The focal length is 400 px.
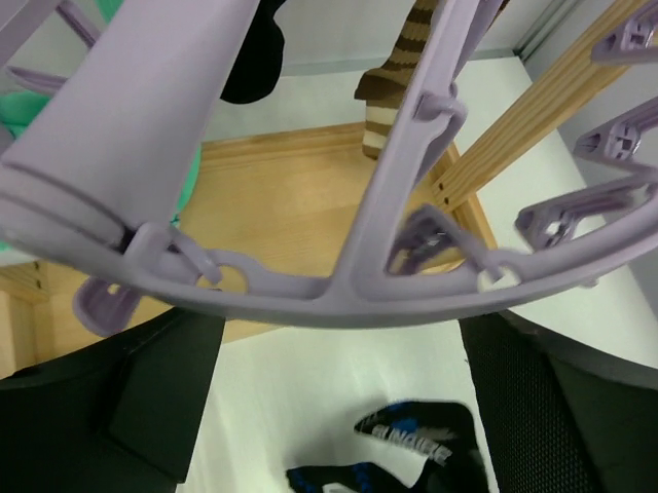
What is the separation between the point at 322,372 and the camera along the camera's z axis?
1.574 ft

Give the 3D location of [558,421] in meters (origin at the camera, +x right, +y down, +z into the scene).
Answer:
(0.044, 0.034, 0.078)

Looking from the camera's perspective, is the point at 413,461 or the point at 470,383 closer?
the point at 413,461

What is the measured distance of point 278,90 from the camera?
60.0cm

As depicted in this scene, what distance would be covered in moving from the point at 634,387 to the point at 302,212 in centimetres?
48.9

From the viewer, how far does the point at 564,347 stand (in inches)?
3.50

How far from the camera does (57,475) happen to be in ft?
0.223

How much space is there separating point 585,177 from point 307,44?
0.514m

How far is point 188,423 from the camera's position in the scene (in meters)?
0.117

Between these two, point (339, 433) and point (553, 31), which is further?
point (553, 31)

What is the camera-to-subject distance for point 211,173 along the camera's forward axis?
1.720 feet

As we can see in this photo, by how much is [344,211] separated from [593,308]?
0.403 m

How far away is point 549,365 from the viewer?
0.082m

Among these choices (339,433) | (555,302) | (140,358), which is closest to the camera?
(140,358)

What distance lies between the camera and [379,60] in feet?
2.200

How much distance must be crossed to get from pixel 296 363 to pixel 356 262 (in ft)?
1.359

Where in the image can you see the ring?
(340, 292)

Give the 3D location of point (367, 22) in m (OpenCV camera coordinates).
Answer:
(0.050, -0.335, 0.593)
